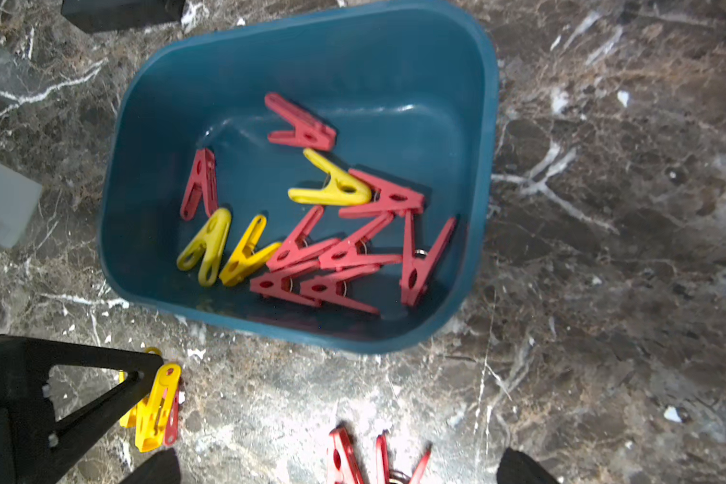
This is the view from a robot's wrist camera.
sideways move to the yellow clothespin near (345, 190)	right: 0.5 centimeters
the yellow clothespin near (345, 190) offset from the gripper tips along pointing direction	16.4 centimeters
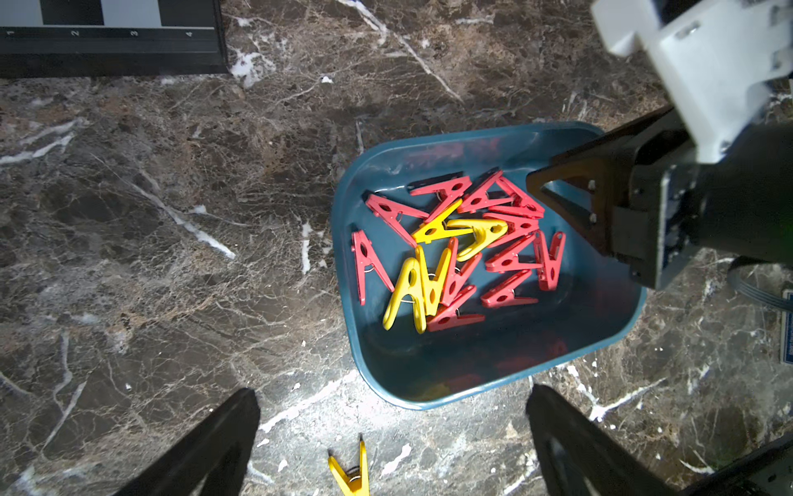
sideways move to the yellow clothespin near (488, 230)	right: 8.9 centimeters
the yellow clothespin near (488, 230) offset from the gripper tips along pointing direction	16.6 centimeters
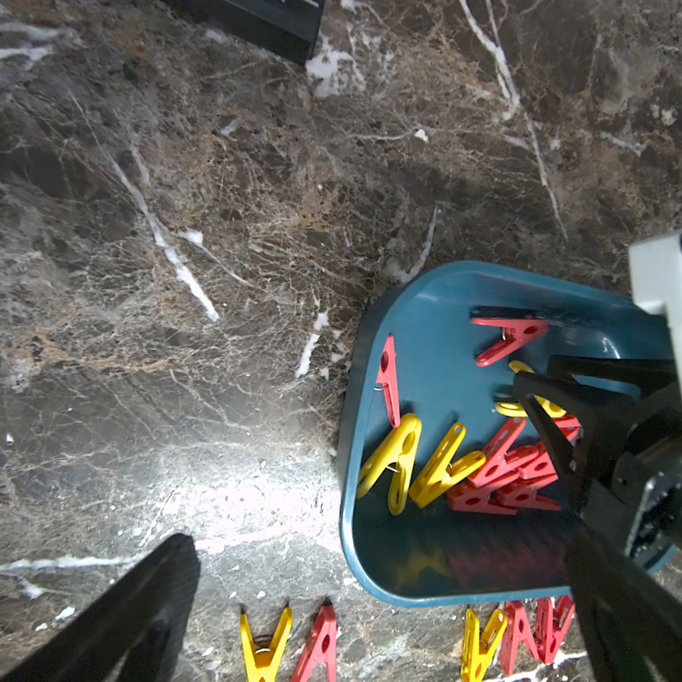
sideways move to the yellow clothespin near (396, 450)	right: 1.2 centimeters
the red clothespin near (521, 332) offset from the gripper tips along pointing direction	16.5 centimeters
